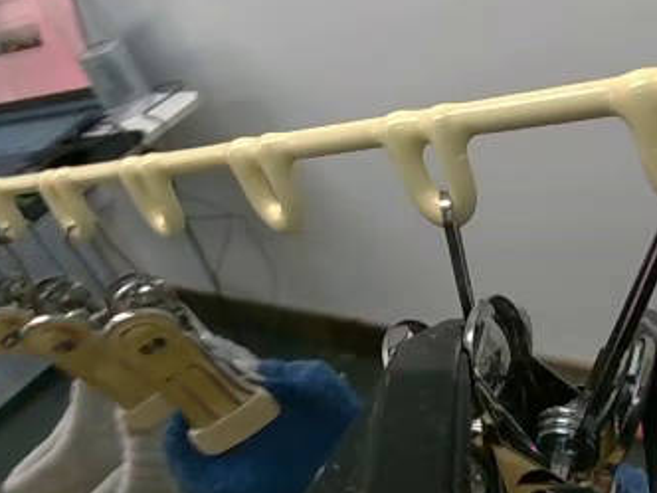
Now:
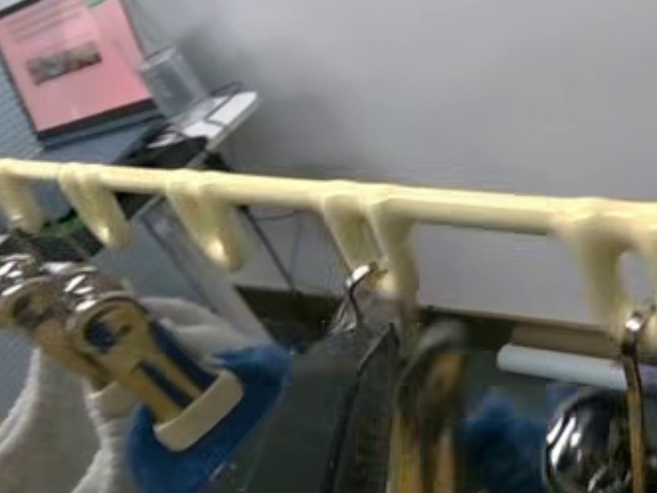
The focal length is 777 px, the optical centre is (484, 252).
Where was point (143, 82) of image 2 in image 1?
[83, 70]
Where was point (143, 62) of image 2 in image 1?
[85, 51]
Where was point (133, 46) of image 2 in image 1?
[76, 34]
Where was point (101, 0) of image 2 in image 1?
out of view
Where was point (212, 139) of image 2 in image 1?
[149, 134]
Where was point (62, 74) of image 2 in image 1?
out of view
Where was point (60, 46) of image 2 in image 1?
out of view
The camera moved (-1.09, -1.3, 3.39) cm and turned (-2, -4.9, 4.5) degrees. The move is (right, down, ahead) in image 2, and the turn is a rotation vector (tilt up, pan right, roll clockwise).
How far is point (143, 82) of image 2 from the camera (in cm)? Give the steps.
In image 1: (83, 70)
Lens distortion: small
With the camera's turn undone = (83, 70) rotated by (2, 4.9, -4.5) degrees = (148, 78)
Shift in x = 148 - 143 = 5 px, too small to triangulate
Estimated depth ≈ 113.5 cm
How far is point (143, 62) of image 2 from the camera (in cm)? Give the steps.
In image 1: (85, 51)
Lens distortion: small
With the camera's turn undone = (85, 51) rotated by (2, 4.9, -4.5) degrees = (148, 59)
Shift in x = 148 - 143 = 5 px, too small to triangulate
Estimated depth ≈ 114.3 cm
